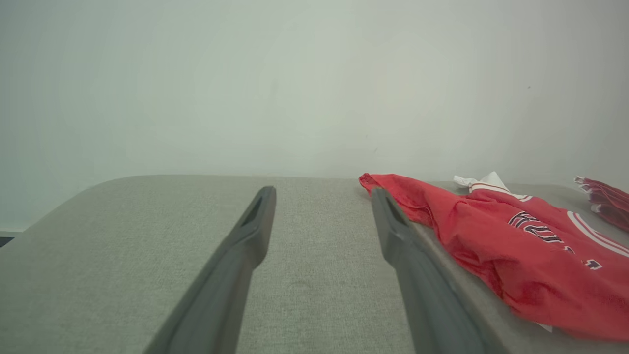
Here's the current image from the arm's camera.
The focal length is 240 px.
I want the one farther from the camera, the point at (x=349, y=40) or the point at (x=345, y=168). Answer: The point at (x=345, y=168)
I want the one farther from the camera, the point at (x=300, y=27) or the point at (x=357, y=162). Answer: The point at (x=357, y=162)
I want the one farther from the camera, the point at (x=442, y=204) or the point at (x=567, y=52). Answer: The point at (x=567, y=52)
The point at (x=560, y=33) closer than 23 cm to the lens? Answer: No
